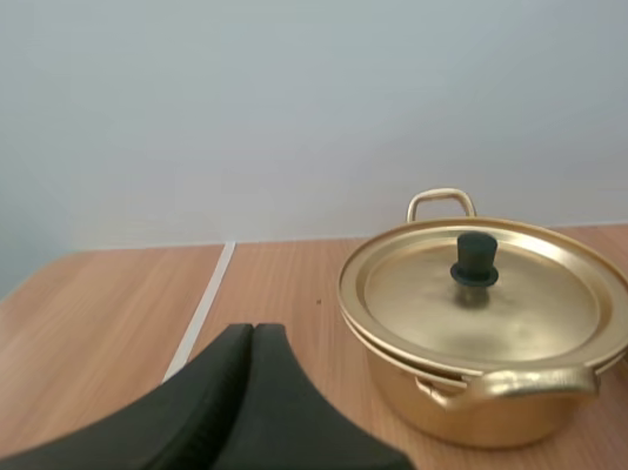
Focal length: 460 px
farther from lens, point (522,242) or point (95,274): point (95,274)
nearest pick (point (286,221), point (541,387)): point (541,387)
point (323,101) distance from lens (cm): 43.5
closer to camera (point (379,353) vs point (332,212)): point (379,353)
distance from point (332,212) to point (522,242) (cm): 21.2
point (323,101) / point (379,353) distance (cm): 27.1
